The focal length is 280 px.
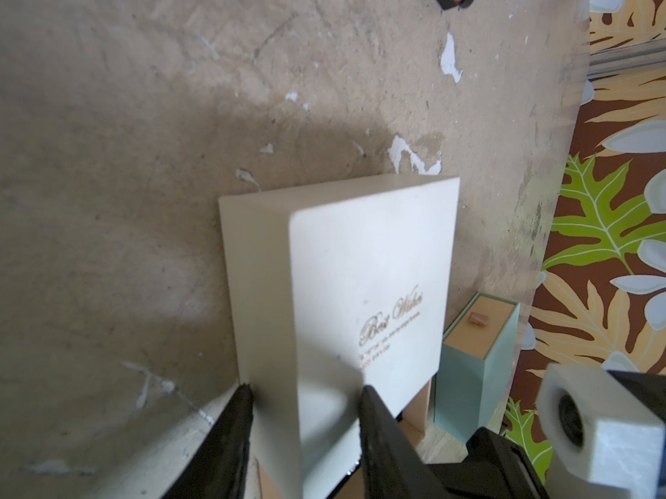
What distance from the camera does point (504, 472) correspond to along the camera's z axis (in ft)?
0.52

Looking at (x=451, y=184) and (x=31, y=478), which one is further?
(x=451, y=184)

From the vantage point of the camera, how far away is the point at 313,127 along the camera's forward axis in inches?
4.21

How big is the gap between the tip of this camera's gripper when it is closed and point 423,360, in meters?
0.06

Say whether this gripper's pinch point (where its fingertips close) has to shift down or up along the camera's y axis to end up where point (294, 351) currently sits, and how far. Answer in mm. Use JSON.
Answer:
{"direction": "up", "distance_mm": 25}

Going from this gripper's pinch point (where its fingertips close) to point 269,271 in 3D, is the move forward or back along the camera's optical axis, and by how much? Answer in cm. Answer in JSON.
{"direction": "back", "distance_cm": 2.5}

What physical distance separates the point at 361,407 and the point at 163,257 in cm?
7.4

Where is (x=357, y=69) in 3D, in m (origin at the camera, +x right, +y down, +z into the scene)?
(0.010, -0.071, 0.119)

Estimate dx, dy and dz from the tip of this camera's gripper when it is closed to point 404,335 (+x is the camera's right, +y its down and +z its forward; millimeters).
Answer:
(35, -19, 14)

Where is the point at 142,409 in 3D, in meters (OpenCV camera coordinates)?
(-0.057, 0.045, 0.078)

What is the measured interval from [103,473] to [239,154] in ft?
0.31

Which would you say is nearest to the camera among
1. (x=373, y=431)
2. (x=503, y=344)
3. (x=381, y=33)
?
(x=373, y=431)

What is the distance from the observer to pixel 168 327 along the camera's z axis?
0.08m

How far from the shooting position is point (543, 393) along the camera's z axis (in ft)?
0.46

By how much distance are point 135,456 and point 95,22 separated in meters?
0.11

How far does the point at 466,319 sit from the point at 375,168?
0.611ft

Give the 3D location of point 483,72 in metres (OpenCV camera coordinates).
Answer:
(0.109, -0.123, 0.216)

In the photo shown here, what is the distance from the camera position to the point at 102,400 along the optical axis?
0.230 feet

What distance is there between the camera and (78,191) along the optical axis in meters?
0.06

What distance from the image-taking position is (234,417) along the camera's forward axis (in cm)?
7.6

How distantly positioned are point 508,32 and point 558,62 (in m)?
0.22

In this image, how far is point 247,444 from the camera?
0.291ft

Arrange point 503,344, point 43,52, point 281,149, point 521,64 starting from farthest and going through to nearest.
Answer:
1. point 521,64
2. point 503,344
3. point 281,149
4. point 43,52

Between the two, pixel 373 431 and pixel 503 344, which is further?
pixel 503 344

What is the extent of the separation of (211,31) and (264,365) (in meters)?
0.09

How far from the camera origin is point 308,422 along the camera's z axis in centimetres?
7.8
